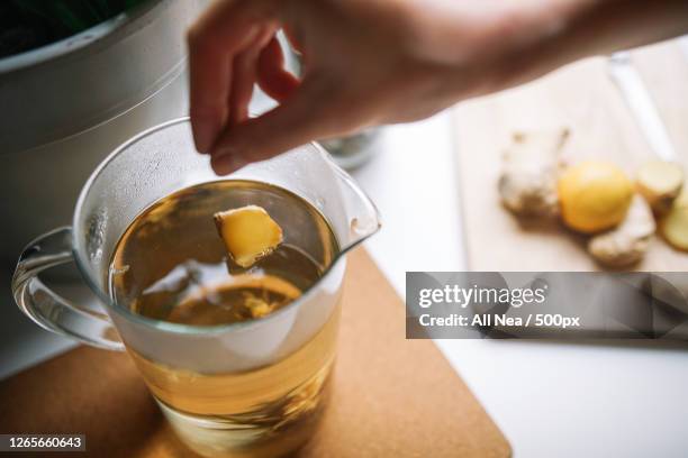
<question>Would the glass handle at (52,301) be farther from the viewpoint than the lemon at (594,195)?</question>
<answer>Nope.</answer>
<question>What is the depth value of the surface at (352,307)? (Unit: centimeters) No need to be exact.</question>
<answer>71 cm.</answer>
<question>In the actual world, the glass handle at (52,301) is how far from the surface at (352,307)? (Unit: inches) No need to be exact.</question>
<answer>8 in.</answer>
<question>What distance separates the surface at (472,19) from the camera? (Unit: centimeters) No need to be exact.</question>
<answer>52 cm.</answer>
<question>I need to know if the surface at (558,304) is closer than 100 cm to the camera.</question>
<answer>Yep.</answer>
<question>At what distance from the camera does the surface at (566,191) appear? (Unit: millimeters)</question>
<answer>738 mm.</answer>
